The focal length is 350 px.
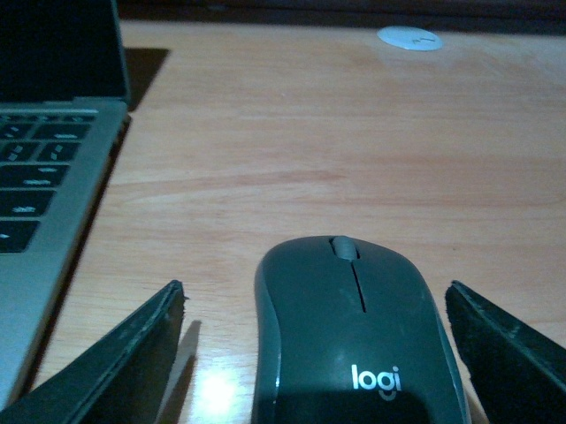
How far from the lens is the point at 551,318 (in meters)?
0.139

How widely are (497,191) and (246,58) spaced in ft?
0.755

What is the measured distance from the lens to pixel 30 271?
0.127 meters

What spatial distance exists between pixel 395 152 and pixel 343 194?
57 mm

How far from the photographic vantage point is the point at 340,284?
4.17 inches

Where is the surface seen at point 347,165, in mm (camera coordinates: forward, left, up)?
(206, -37, 30)

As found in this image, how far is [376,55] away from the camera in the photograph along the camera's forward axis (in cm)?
33.9

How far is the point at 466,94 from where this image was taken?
11.23 inches

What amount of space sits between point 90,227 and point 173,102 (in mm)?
124

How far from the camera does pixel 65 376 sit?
0.212 feet

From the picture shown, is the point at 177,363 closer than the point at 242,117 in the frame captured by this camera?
Yes

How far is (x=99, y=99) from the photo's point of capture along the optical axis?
0.220 m

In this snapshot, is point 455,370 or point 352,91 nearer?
point 455,370

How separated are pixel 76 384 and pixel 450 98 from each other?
0.301 metres

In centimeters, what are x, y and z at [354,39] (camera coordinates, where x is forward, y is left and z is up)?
(36.7, -7.4, 18.6)

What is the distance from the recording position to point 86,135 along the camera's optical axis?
7.55 inches

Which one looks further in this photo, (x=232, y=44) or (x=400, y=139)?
(x=232, y=44)

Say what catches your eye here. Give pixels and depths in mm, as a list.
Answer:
- small white disc [409,37]: 379 mm
- wooden desk [292,159]: 207 mm
- mouse [354,345]: 90 mm
- laptop [44,177]: 164 mm
